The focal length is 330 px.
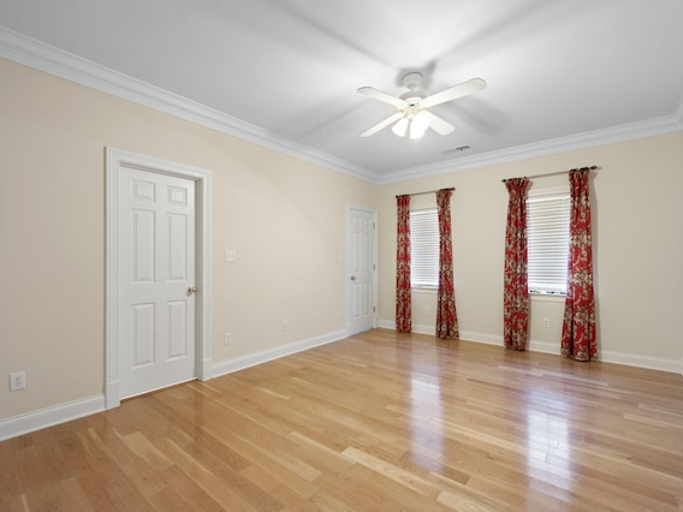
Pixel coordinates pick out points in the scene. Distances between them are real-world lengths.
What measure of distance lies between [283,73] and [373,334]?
163 inches

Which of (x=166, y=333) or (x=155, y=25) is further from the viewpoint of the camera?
(x=166, y=333)

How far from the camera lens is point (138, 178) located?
302 cm

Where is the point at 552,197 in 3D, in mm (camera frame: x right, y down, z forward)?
(2840, -786, 4589)

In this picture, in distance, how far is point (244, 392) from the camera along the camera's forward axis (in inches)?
124

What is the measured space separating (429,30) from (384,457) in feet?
9.40

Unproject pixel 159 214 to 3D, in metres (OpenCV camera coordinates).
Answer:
(-1.78, -0.40, 3.19)

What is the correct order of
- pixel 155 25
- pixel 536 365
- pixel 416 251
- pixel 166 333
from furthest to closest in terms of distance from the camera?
pixel 416 251 > pixel 536 365 > pixel 166 333 > pixel 155 25

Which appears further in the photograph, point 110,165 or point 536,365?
point 536,365

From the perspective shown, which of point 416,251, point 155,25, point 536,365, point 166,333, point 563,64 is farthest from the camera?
point 416,251

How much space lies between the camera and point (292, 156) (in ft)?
14.8

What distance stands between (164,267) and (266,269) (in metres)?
1.23

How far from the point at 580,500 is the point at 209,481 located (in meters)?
2.01

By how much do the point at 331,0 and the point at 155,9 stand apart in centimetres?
112

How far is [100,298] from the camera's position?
8.88 ft

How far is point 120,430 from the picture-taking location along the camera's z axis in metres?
2.40

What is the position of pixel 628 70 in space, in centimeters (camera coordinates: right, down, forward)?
(239, -155, 287)

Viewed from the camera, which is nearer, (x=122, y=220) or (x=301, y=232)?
(x=122, y=220)

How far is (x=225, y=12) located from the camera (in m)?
2.12

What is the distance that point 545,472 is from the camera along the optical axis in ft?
6.59

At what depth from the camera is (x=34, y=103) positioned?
2.40 m

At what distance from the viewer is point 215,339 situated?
356cm

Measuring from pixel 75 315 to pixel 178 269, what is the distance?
948 mm
